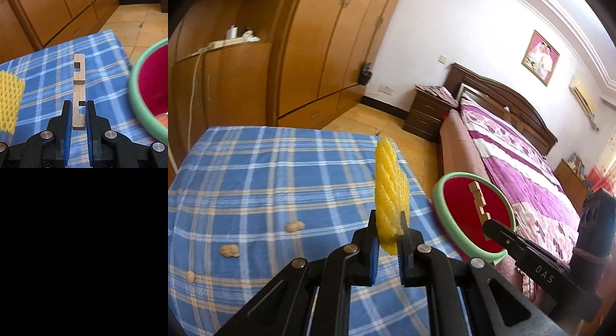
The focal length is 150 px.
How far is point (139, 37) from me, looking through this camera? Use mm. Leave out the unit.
1346
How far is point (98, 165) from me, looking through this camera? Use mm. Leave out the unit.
69
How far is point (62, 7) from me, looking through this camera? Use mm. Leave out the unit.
1102
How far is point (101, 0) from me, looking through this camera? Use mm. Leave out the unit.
1577
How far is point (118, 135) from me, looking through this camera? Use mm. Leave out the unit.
78
